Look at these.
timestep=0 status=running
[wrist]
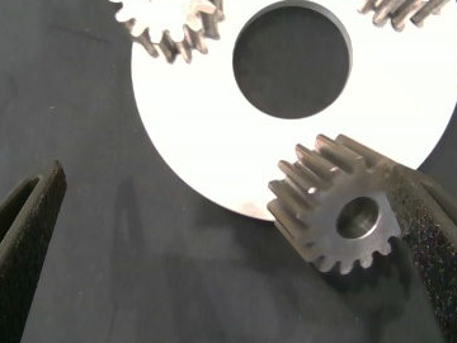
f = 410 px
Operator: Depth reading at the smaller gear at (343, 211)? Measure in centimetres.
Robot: 14.8 centimetres
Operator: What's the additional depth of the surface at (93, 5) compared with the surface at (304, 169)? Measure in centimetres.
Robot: 3.5 centimetres
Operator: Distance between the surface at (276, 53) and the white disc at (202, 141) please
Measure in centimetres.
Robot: 5.1 centimetres
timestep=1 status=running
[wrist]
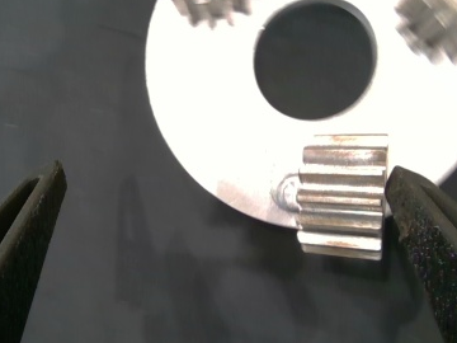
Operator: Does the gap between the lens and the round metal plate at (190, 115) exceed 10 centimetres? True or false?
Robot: true
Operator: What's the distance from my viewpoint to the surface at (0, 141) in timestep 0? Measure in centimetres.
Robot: 18.8 centimetres
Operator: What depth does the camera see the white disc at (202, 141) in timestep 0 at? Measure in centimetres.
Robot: 18.1 centimetres
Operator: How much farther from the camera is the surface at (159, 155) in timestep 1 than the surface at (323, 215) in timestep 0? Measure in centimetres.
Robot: 4.5 centimetres
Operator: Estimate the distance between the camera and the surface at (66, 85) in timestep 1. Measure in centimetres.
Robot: 18.5 centimetres
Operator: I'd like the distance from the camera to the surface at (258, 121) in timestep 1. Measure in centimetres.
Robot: 17.6 centimetres
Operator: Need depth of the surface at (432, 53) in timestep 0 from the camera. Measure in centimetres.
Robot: 18.1 centimetres
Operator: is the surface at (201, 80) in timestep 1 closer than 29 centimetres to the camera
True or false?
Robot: true
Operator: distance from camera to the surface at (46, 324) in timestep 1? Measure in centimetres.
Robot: 18.5 centimetres
